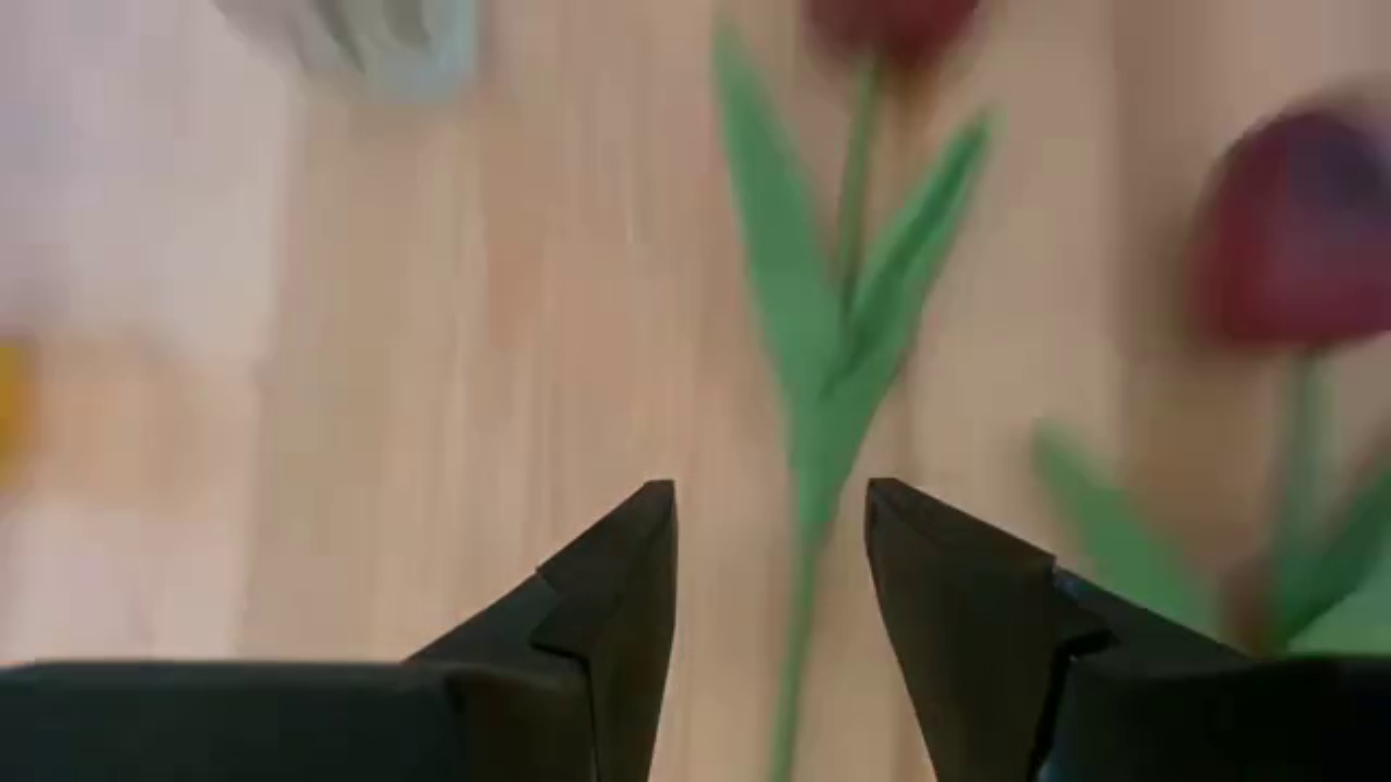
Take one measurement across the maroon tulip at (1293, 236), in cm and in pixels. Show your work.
Real size ≈ 4.5 cm
Edges: (1293, 111), (1293, 342)
Size in pixels = 342 - 111 = 231 px
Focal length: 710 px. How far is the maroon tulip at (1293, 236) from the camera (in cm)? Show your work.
Depth = focal length * real size / size in pixels = 710 * 4.5 / 231 = 13.8 cm
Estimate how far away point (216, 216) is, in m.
0.24
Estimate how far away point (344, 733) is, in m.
0.04
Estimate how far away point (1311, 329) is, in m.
0.13
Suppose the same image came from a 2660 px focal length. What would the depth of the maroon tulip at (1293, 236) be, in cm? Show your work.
Depth = focal length * real size / size in pixels = 2660 * 4.5 / 231 = 51.8 cm
